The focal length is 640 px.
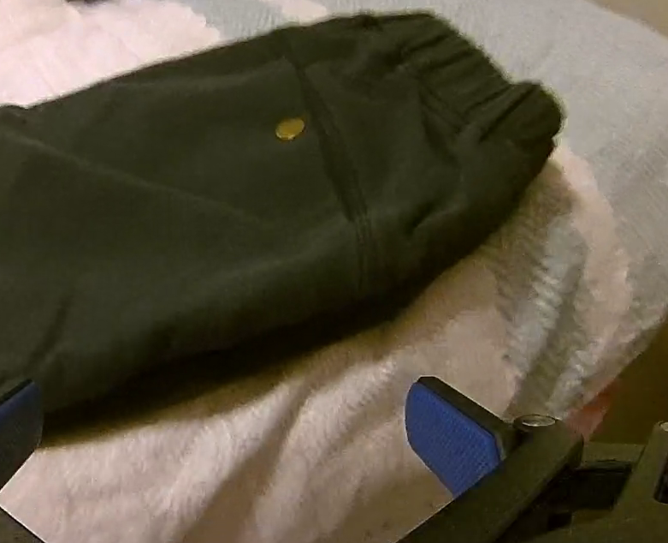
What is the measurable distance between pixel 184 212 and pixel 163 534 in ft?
0.440

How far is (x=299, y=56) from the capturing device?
0.334 m

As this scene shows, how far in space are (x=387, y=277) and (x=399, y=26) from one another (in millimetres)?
178

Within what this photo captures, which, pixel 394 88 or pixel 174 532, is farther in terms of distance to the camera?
pixel 394 88

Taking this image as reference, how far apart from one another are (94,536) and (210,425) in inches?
2.31

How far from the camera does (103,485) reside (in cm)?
20.8

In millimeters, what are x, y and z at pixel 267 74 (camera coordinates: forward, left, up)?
(323, 33, 103)

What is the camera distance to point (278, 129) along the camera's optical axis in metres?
0.300

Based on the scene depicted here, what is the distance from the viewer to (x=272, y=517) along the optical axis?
22.1cm

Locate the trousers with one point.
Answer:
[67,222]

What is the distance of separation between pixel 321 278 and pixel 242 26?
0.350m

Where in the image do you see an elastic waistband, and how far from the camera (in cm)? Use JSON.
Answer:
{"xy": [486, 85], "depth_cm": 31.0}

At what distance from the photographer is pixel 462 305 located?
26.4 cm

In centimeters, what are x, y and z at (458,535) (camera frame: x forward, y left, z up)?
(6.7, -1.5, -3.0)

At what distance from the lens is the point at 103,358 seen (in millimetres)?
215

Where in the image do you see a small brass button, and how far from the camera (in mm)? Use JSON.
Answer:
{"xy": [289, 128], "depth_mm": 299}

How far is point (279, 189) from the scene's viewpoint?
27.5 centimetres

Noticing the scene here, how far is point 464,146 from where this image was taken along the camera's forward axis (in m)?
0.280

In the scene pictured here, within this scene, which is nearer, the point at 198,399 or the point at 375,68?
the point at 198,399
